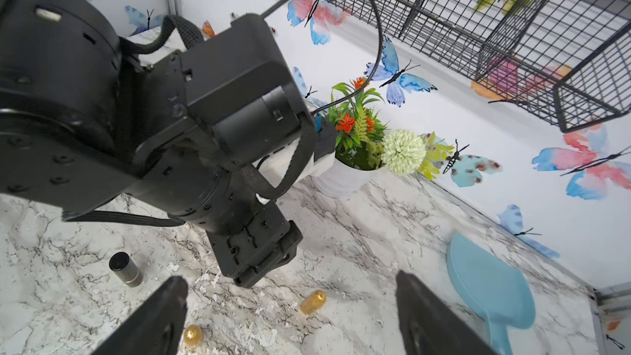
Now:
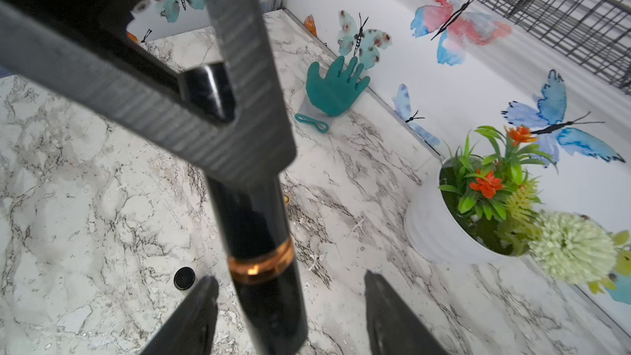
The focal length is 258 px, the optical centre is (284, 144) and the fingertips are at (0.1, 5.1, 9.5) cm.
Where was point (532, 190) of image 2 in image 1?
[376, 121]
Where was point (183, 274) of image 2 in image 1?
[116, 259]
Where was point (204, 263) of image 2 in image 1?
[142, 255]
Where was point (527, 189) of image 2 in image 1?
[372, 120]
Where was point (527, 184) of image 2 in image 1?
[372, 117]
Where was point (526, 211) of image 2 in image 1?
[372, 134]
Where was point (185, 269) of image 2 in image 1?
[118, 255]
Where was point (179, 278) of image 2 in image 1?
[113, 262]
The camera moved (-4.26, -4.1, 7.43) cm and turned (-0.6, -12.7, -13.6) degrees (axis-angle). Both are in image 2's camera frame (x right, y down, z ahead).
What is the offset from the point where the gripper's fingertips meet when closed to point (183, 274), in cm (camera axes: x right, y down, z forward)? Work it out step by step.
In image 1: (116, 259)
Lens distortion: small
With the camera's turn undone = (116, 259) rotated by (0.6, 12.7, 13.6) degrees = (170, 212)
Disparity in y = 212 − 274 = -62 px
Pixels from centre = 212 − 144 = 68 px
Depth = (focal length × move down − pixels from centre × move ahead) / disparity = (258 × (-4.1) − 68 × 7.43) / (-62) = (-1057.8 − 505.24) / (-62) = -1563.04 / (-62) = 25.2 cm
Right of the camera ≈ -9.9 cm
Down from the camera ≈ 11.9 cm
From the fingertips = (right, down, depth) − fingertips = (-9.9, 11.9, 25.2) − (0.1, 5.1, 9.5) = (-10.0, 6.8, 15.7) cm
Would closing now pinch that exact spot? no
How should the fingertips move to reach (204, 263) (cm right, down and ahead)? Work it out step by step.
In image 1: (142, 255)
Lens distortion: small
With the camera's turn undone = (142, 255) rotated by (0.6, 12.7, 13.6) degrees = (190, 215)
Disparity in y = 215 − 263 = -48 px
Pixels from centre = 215 − 144 = 71 px
Depth = (focal length × move down − pixels from centre × move ahead) / disparity = (258 × (-4.1) − 71 × 7.43) / (-48) = (-1057.8 − 527.53) / (-48) = -1585.33 / (-48) = 33.0 cm
Right of the camera ≈ -10.2 cm
Down from the camera ≈ 14.3 cm
From the fingertips = (right, down, depth) − fingertips = (-10.2, 14.3, 33.0) − (0.1, 5.1, 9.5) = (-10.3, 9.2, 23.5) cm
Would closing now pinch that exact spot? no
